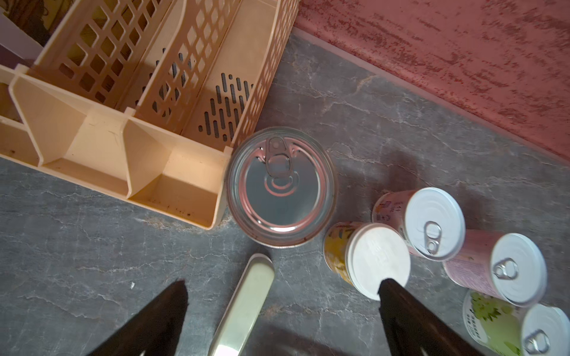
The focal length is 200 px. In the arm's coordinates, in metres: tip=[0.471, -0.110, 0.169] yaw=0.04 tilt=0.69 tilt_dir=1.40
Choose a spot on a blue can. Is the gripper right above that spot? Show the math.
Blue can: at (279, 184)
Spot straight below the gripper: (261, 246)
Offset right in the image ≈ 0.006 m
Offset up in the image ≈ 0.055 m
Image right, in the arm's axes = (cos(yaw), sin(yaw)) = (cos(0.04), sin(0.04)) = (0.999, 0.040)
Image up, in the arm's axes = (-sin(yaw), cos(yaw)) = (-0.040, 0.999)
Move = offset right × image right + offset up × image up = 0.006 × (0.999, 0.040) + 0.055 × (-0.040, 0.999) = (0.004, 0.055) m
Goal = tip + move = (0.471, -0.110) + (0.004, 0.055) = (0.475, -0.055) m
Length of the move = √(0.004² + 0.055²) = 0.055 m
Lined up (within 0.02 m)? 0.055 ≥ 0.02, so no
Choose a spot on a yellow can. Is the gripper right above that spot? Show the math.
Yellow can: at (370, 252)
Spot straight below the gripper: (261, 246)
Offset right in the image ≈ 0.098 m
Offset up in the image ≈ 0.001 m
Image right, in the arm's axes = (cos(yaw), sin(yaw)) = (cos(0.04), sin(0.04)) = (0.999, 0.040)
Image up, in the arm's axes = (-sin(yaw), cos(yaw)) = (-0.040, 0.999)
Move = offset right × image right + offset up × image up = 0.098 × (0.999, 0.040) + 0.001 × (-0.040, 0.999) = (0.098, 0.005) m
Goal = tip + move = (0.471, -0.110) + (0.098, 0.005) = (0.569, -0.105) m
Length of the move = √(0.098² + 0.005²) = 0.098 m
Lined up (within 0.02 m)? 0.098 ≥ 0.02, so no
